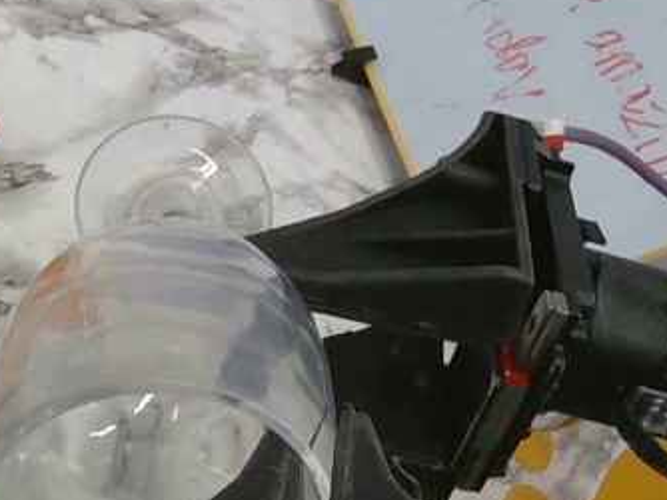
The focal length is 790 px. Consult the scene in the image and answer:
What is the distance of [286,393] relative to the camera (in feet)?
0.46

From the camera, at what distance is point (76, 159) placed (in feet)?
1.54

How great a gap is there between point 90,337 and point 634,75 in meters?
0.62

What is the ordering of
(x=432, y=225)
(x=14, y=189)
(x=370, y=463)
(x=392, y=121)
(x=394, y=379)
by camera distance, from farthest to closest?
1. (x=392, y=121)
2. (x=14, y=189)
3. (x=394, y=379)
4. (x=432, y=225)
5. (x=370, y=463)

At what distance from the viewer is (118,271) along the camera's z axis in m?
0.16

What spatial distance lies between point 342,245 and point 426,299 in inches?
1.17

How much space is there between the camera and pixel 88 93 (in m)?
0.50

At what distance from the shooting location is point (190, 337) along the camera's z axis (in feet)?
0.47

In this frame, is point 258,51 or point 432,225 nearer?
point 432,225

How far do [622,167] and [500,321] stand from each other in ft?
1.57

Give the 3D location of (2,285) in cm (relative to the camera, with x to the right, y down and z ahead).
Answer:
(-16.5, 1.8, 39.7)

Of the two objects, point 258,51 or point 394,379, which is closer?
point 394,379

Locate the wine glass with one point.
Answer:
(146, 365)

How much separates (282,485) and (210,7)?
0.58 metres

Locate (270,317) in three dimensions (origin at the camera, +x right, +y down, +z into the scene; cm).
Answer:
(-1.3, 1.4, 16.1)

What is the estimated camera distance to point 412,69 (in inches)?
27.38

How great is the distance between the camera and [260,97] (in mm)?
619

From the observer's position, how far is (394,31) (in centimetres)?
71.1
